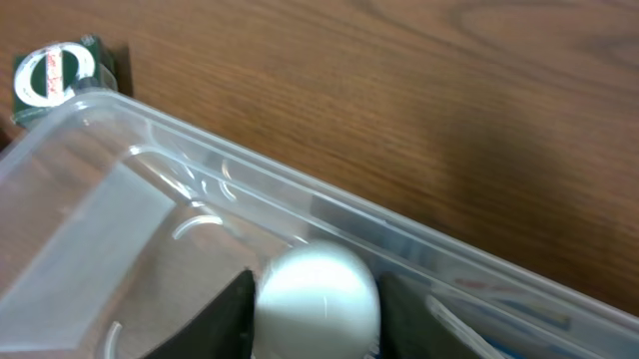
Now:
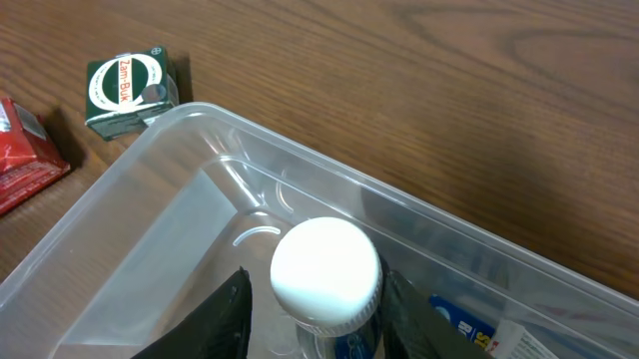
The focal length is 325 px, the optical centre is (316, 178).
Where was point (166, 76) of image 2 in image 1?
[100, 67]
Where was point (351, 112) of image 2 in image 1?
[295, 94]
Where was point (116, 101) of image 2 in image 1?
[45, 95]
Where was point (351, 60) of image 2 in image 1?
[296, 41]
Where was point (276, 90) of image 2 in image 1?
[218, 76]
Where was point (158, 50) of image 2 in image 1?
[91, 40]
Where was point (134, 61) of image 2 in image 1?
[65, 53]
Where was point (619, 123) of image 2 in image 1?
[559, 91]
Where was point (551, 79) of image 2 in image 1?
[495, 50]
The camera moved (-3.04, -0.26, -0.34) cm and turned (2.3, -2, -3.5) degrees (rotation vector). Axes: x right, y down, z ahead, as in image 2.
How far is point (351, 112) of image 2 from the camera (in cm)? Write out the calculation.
Match in image 1: (295, 94)
Lens distortion: small
Corrected for the turn = (295, 94) rotated by (-2.3, 2, 3.5) degrees = (311, 107)
Disparity in x = 311 − 351 = -40 px
Pixels from centre = 311 − 316 = -5 px
Depth = (focal length × move right − pixels from centre × move ahead) ÷ disparity = (325 × (-3.04) − (-5) × (-0.34)) ÷ (-40) = (-988 − 1.7) ÷ (-40) = -989.7 ÷ (-40) = 24.7 cm
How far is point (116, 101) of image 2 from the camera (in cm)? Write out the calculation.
Match in image 1: (45, 95)
Lens distortion: small
Corrected for the turn = (45, 95) rotated by (-2.3, 2, 3.5) degrees = (71, 95)
Disparity in x = 71 − 116 = -45 px
Pixels from centre = 71 − 316 = -245 px
Depth = (focal length × move right − pixels from centre × move ahead) ÷ disparity = (325 × (-3.04) − (-245) × (-0.34)) ÷ (-45) = (-988 − 83.3) ÷ (-45) = -1071.3 ÷ (-45) = 23.8 cm
